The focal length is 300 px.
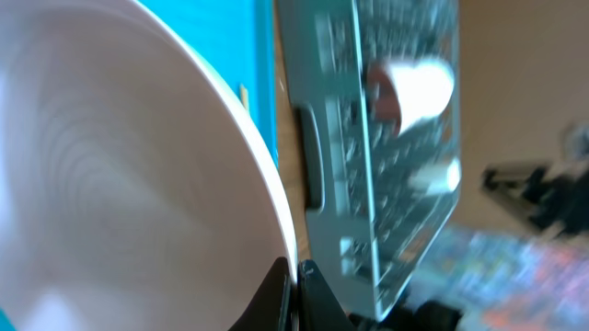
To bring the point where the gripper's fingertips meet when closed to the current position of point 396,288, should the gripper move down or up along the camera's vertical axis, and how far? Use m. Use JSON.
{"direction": "down", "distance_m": 0.153}

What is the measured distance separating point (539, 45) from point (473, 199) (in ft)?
1.525

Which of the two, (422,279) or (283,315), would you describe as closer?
(283,315)

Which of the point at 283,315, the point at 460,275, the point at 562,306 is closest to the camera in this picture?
the point at 283,315

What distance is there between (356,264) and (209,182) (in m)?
0.348

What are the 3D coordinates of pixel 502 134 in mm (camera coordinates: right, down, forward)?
(605, -93, 869)

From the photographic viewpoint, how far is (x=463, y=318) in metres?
0.517

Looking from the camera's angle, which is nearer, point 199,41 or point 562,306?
point 199,41

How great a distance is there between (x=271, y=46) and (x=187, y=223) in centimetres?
27.8

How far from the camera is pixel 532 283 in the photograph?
88.2 centimetres

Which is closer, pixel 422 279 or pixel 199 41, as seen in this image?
pixel 199 41

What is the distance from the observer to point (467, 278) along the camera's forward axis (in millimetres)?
999

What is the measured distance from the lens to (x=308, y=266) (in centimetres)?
8.6

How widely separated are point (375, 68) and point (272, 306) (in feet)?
1.261

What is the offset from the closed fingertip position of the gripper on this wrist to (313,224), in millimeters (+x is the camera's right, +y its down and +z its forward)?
(27, 51, 338)

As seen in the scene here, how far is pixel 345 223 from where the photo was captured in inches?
15.87

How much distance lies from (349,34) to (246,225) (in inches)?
11.22

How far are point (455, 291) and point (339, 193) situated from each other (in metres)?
0.900

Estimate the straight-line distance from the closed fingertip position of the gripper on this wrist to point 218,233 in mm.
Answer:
36

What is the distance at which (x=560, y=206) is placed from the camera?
322 millimetres

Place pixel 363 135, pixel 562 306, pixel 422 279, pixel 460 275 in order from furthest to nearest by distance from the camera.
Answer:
pixel 422 279 > pixel 460 275 > pixel 562 306 > pixel 363 135

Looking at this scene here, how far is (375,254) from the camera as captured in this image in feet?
1.288

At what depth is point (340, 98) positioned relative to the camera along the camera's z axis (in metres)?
0.356

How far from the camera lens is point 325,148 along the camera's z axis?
15.34 inches

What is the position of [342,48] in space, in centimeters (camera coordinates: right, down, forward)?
(5.3, -13.3, 33.7)

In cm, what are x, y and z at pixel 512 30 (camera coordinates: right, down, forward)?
(59.7, -37.4, 81.5)

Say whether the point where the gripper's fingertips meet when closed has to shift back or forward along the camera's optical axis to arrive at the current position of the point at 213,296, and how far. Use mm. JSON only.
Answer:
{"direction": "forward", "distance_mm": 25}
